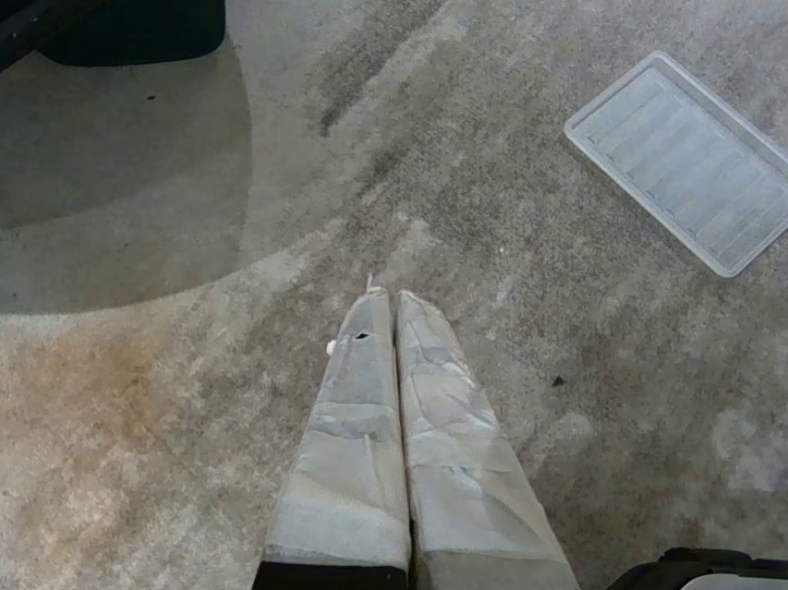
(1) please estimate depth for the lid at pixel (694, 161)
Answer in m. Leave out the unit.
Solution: 0.729
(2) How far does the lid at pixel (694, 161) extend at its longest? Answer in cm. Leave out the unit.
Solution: 27.2
